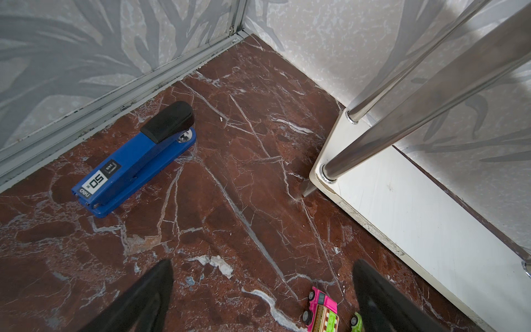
> To check whether a tray fits between them, you run a ruler from the pink-and-green car toward the blue stapler. Which way in the picture does it point, right or left?
left
> If the blue stapler were pushed sideways until it fit snugly against the pink-and-green car, which way would it travel in the photo, left or right?
right
> If the photo is trimmed a little at a time from the top, which of the pink-and-green car or the blue stapler gets cut off first?
the blue stapler
